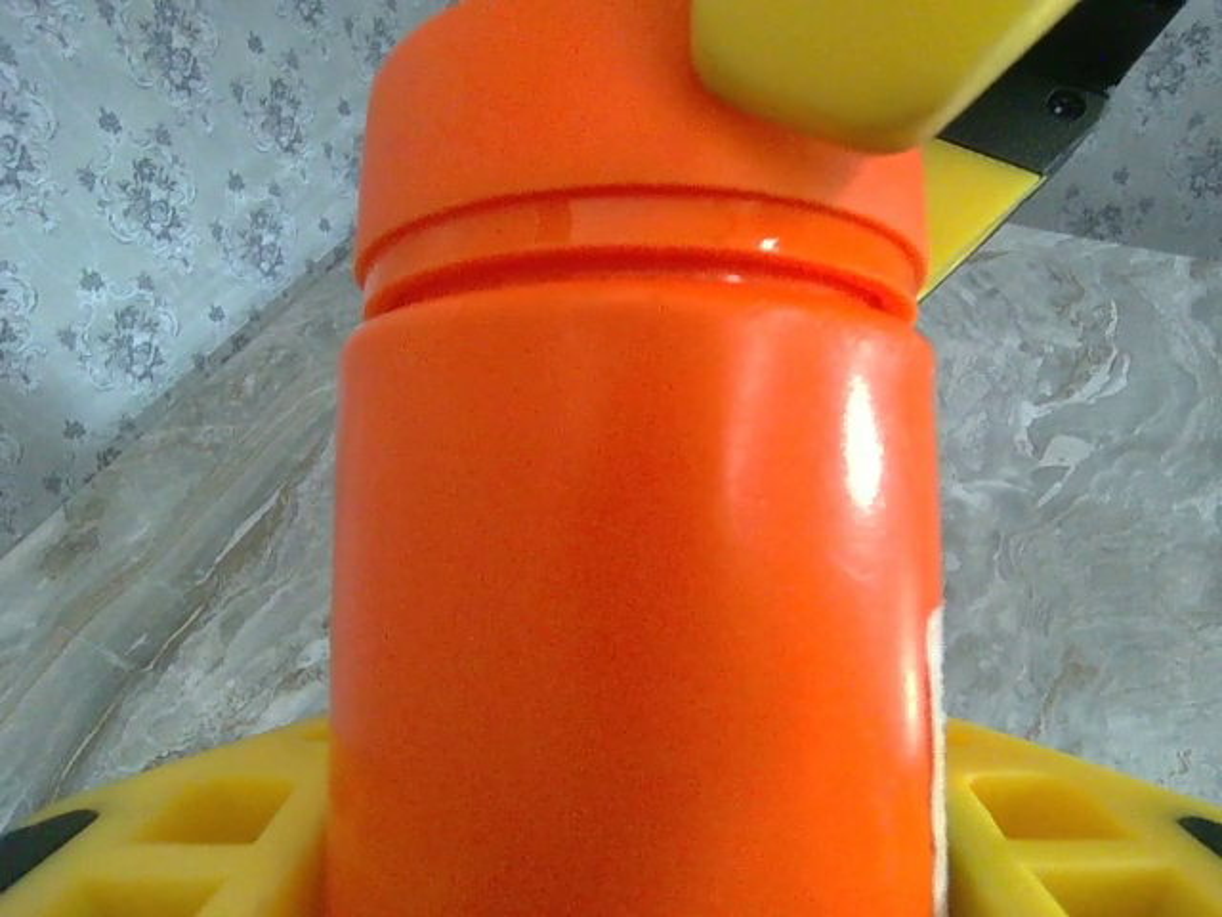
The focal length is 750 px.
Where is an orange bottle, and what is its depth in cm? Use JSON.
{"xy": [638, 587], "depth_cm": 4.4}
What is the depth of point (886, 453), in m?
0.05
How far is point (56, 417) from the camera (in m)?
0.42
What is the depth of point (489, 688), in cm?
4.6
